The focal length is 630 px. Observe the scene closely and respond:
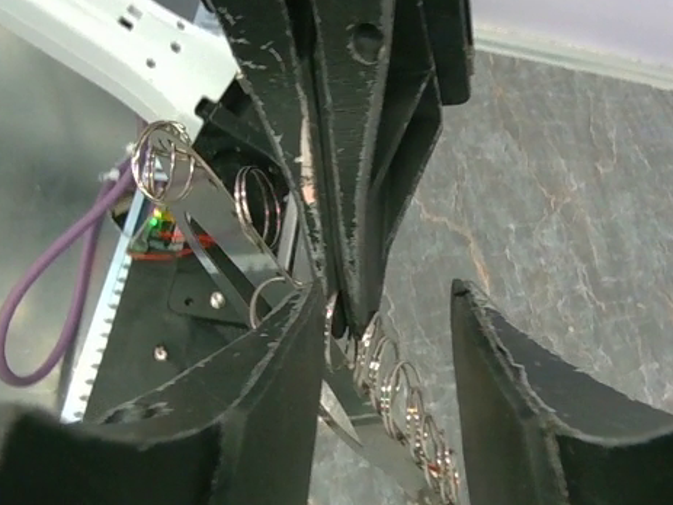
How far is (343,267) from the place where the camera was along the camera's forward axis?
0.17m

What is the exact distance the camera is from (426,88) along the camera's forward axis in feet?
0.62

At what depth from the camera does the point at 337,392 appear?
0.17m

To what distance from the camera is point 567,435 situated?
0.06 meters

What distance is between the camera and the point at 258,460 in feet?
0.25

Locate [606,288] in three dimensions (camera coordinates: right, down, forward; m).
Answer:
(0.231, 0.031, 0.518)

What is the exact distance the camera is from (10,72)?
21.30 inches

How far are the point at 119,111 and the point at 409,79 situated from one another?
0.41 m

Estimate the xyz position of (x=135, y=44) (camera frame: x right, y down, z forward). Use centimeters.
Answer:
(-11.4, -11.9, 36.5)

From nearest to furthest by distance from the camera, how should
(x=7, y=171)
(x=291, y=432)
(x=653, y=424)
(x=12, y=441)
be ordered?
(x=12, y=441)
(x=653, y=424)
(x=291, y=432)
(x=7, y=171)

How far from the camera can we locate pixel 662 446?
38mm

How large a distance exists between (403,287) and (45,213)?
0.28m

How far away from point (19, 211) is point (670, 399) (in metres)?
0.52

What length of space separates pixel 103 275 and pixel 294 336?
1.311 feet

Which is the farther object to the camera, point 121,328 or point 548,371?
point 121,328

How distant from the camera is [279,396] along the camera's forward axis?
0.09m

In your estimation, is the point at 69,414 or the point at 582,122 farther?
the point at 582,122

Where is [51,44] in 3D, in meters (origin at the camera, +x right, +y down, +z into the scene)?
(-0.164, -0.121, 0.374)

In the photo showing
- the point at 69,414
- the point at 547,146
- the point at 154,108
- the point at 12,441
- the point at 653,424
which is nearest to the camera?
the point at 12,441

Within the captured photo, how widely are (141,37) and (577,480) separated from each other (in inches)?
14.72

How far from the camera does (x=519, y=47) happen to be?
0.65m

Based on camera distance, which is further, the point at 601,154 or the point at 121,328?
the point at 601,154

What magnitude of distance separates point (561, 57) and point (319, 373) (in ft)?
2.01
